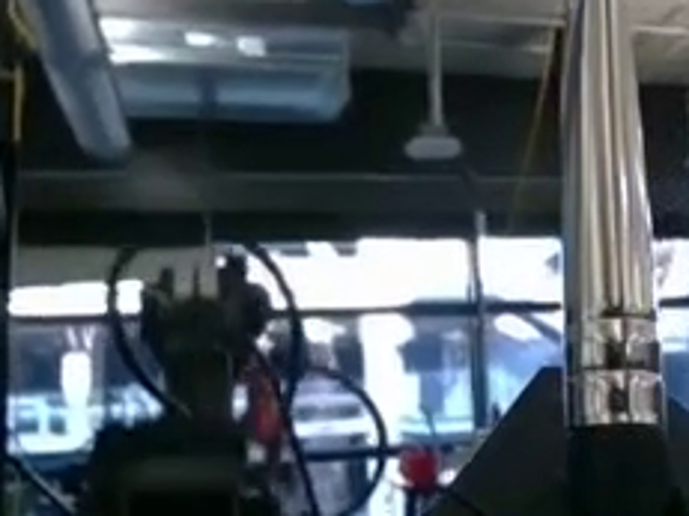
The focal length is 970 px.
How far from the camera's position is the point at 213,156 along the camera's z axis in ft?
16.494

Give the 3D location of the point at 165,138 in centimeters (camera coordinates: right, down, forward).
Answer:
(-86.5, -59.7, 505.0)

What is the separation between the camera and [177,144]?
16.540 ft

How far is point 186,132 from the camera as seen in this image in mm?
5056

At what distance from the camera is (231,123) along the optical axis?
16.674 ft

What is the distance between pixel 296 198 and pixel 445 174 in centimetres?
76.5

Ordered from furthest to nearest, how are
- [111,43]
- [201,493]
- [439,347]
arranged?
[439,347] → [111,43] → [201,493]

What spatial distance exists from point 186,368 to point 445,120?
4.547 m

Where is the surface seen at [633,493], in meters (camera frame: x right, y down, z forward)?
(0.023, 0.018, 0.073)

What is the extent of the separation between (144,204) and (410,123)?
1.374 metres

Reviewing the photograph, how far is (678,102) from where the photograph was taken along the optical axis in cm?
522.4

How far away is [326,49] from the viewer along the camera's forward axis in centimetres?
458.5

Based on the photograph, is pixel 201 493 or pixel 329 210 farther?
pixel 329 210

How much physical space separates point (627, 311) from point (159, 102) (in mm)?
4938

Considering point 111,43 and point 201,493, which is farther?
point 111,43

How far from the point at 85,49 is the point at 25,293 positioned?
128.6 centimetres

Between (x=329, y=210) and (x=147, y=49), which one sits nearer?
(x=147, y=49)

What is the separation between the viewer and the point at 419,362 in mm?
4808

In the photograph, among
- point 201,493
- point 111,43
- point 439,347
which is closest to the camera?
point 201,493

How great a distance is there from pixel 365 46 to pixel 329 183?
71.5cm

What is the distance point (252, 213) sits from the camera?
195.33 inches

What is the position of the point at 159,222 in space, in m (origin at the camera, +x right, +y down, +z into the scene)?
(-0.870, -0.177, 4.930)

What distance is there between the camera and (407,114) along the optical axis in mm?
5078
